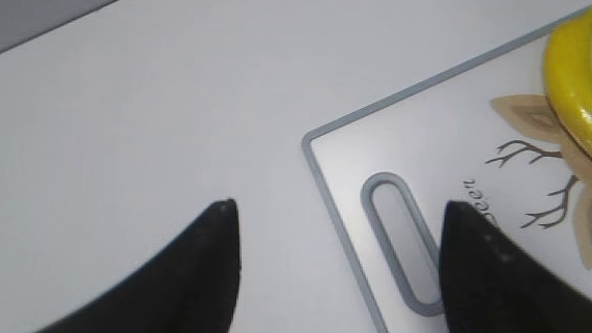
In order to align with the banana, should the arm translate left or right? right
